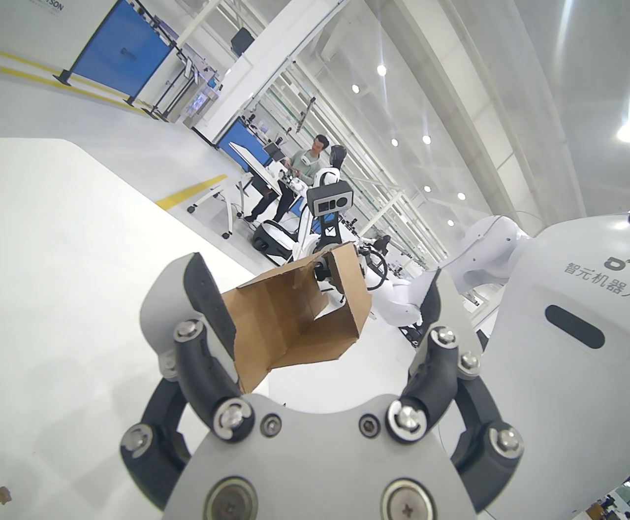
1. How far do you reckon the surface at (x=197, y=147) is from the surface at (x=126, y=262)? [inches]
189.0
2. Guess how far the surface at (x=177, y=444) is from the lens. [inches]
2.7
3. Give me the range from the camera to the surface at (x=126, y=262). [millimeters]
371
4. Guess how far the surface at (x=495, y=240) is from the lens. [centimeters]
42.7
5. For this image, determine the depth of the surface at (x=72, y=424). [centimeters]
18.4
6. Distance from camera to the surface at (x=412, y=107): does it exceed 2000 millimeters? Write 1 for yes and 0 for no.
1
